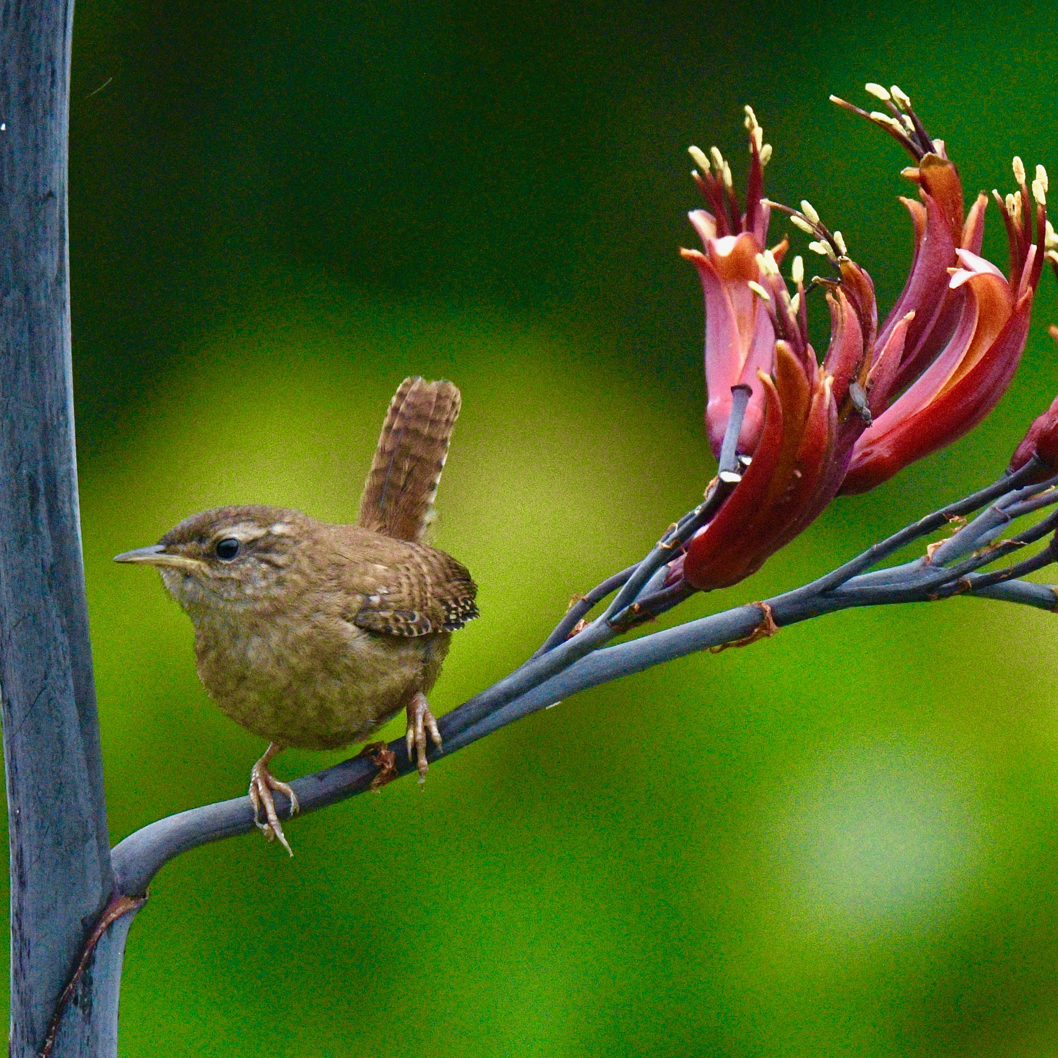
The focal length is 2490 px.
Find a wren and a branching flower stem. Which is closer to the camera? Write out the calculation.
Wren: at (328, 605), depth: about 40.7 cm
Branching flower stem: at (641, 652), depth: about 35.0 cm
Compare the depths: 35.0 < 40.7
Answer: branching flower stem
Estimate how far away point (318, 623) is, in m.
0.403
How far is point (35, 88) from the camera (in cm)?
32.4
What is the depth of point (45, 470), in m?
0.331
